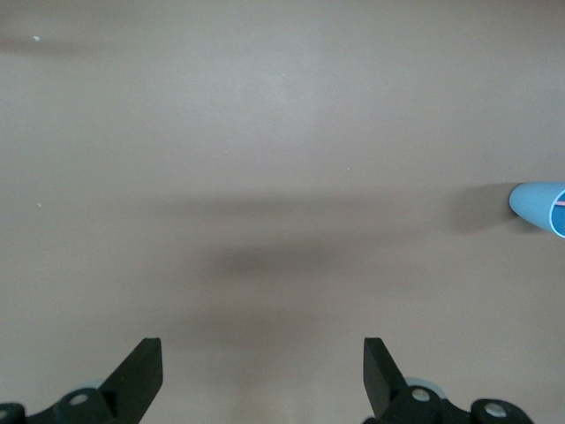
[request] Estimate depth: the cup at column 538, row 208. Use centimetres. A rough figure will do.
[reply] That's 51 cm.
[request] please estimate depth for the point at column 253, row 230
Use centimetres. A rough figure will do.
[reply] Maybe 57 cm.
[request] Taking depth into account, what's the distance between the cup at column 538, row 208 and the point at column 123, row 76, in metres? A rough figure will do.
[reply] About 0.65 m, straight-line.
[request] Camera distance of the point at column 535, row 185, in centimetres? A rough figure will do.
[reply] Its depth is about 55 cm.
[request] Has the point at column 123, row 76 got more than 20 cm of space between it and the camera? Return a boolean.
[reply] True
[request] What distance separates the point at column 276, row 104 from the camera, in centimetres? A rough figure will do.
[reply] Approximately 52 cm.
